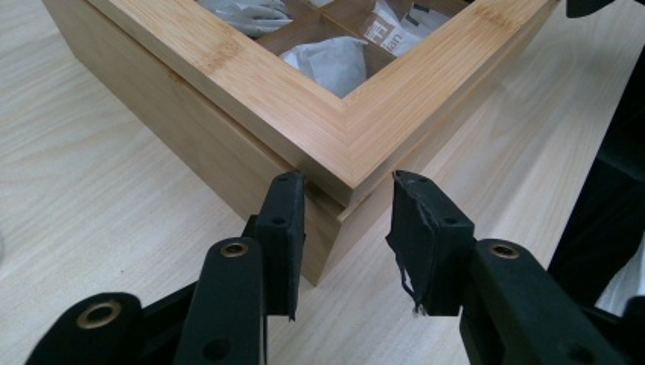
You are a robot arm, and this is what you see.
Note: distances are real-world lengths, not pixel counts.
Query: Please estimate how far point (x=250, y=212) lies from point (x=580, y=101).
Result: 28 centimeters
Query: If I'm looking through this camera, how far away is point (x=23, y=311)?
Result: 14 centimeters
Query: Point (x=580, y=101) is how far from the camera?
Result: 27 centimeters
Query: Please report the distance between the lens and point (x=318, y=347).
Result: 15 centimeters
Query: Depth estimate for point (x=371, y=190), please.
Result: 10 centimeters
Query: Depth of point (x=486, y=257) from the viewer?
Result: 6 centimeters
